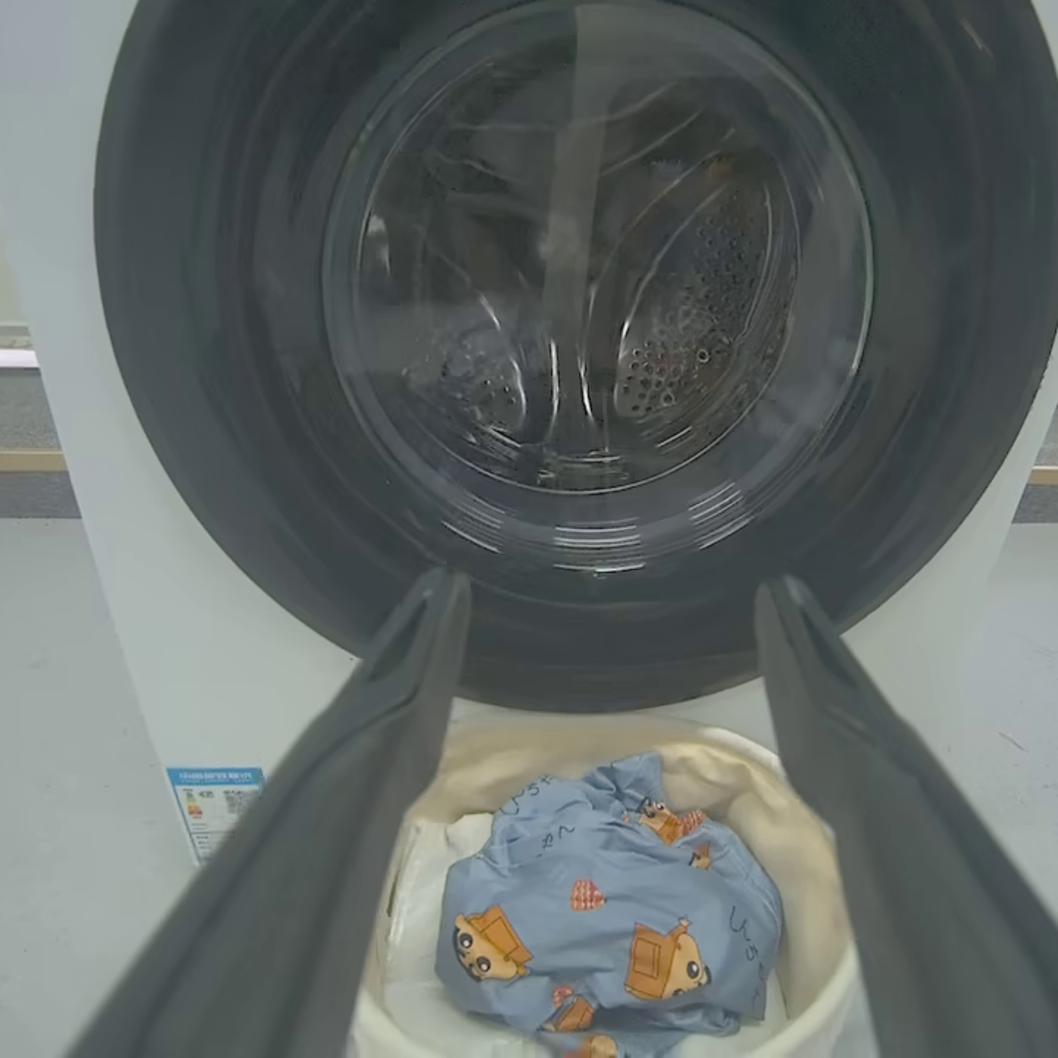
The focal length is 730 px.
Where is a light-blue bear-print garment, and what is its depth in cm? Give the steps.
Pixel: (612, 920)
Edge pixels: (438, 952), (769, 877)
Size in pixels = √((769 - 438)² + (952 - 877)²) = 339 px
Real size ≈ 20.9 cm
Depth = focal length × real size / size in pixels = 730 × 20.9 / 339 = 45.0 cm
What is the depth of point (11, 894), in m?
0.570
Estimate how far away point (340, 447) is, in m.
0.420
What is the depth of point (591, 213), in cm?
40.7
